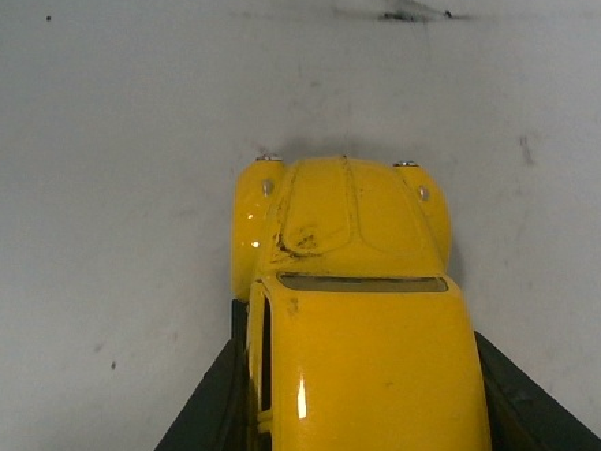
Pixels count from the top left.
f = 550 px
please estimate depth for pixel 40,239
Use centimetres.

around 12.0 cm

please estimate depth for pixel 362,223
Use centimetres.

around 9.9 cm

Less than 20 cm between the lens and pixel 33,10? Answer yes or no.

yes

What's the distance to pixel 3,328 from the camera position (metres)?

around 0.111 m

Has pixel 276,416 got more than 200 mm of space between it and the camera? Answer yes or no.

no

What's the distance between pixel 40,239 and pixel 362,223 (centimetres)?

around 7.3 cm

